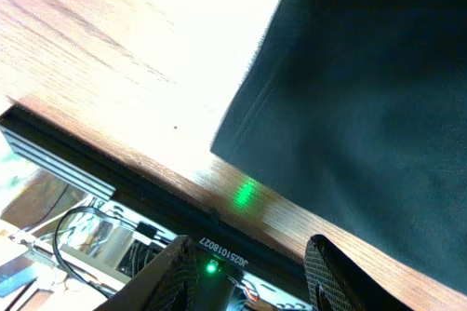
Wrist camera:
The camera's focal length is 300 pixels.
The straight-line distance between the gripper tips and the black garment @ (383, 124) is 0.068 metres.
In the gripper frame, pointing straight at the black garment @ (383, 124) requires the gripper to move up.
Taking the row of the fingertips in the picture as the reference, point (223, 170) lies above it.
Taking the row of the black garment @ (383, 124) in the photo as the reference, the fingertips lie below it.
